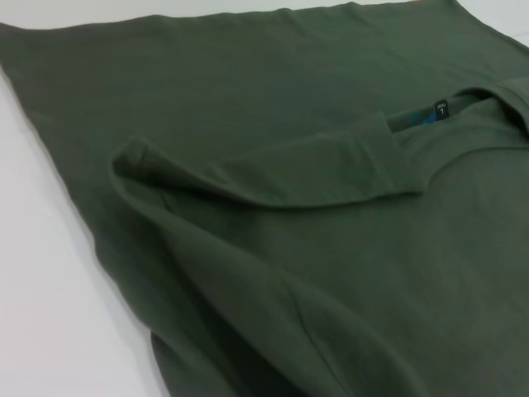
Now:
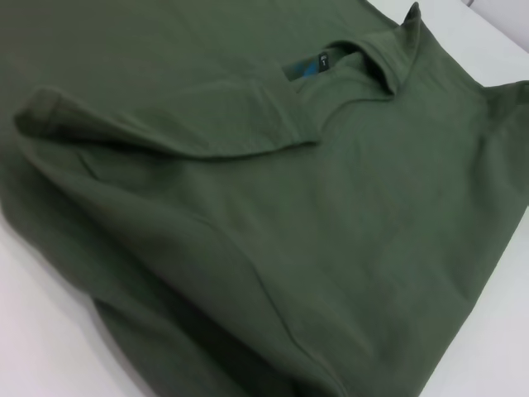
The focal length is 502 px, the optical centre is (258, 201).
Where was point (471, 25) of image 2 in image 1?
out of view
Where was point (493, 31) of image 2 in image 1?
out of view
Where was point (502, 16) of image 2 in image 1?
out of view
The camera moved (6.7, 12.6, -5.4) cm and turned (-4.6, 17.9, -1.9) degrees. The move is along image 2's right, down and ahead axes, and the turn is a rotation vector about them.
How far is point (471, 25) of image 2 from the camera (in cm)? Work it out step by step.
Match in image 1: out of view, so can't triangulate
Depth ~ 76.2 cm
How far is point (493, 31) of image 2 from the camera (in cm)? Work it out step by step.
Match in image 1: out of view, so can't triangulate
Depth ~ 79.7 cm
